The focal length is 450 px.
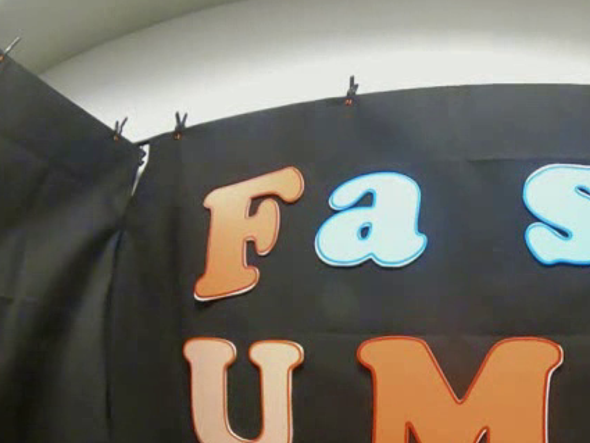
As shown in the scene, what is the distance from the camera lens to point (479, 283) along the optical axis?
73.3 cm

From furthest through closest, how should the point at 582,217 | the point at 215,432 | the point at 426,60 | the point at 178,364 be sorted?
1. the point at 426,60
2. the point at 178,364
3. the point at 215,432
4. the point at 582,217

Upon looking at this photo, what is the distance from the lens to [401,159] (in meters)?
0.930

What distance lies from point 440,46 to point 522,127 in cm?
80.2

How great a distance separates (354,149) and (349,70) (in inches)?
27.36

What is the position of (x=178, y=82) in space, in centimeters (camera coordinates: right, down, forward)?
(-55.7, -69.4, 186.5)

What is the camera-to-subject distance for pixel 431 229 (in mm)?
822

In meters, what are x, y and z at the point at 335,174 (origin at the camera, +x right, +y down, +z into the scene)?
(0.081, -0.116, 0.986)

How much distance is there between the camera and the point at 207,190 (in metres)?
1.136

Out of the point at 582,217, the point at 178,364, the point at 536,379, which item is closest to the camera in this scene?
the point at 536,379

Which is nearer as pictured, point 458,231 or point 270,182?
point 458,231

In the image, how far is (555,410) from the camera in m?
0.574

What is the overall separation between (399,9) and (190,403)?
5.627 ft

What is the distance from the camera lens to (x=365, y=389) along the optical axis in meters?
0.736

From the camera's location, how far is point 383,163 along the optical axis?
0.945m

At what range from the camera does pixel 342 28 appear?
5.550ft

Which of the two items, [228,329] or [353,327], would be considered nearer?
[353,327]

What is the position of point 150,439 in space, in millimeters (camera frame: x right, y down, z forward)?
(-381, 518, 913)

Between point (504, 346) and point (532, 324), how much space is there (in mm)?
66

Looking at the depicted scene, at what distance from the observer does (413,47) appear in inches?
59.76

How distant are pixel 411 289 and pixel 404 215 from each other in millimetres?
170

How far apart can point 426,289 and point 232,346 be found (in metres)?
0.418

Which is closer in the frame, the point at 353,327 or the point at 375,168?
the point at 353,327
